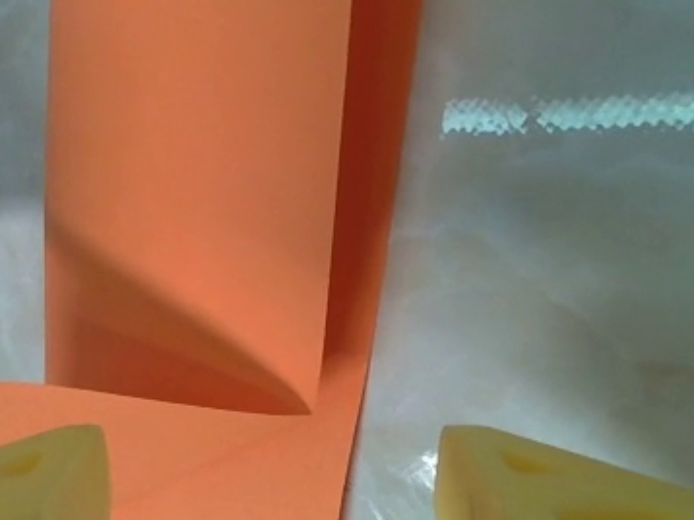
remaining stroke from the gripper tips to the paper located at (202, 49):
0.061 m
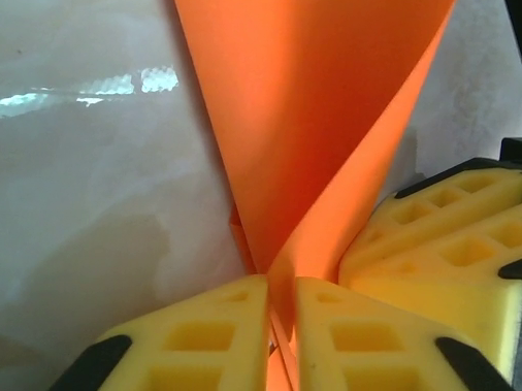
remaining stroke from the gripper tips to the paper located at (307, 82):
0.023 m
